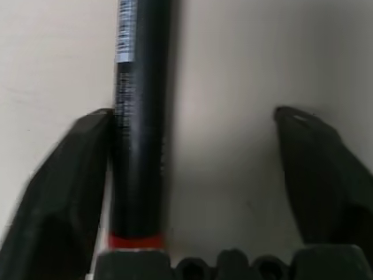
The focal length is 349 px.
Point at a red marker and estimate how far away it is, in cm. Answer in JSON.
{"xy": [140, 102], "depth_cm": 11.3}
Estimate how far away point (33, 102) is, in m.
0.12
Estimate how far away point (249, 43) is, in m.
0.12
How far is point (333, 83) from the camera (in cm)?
11.4
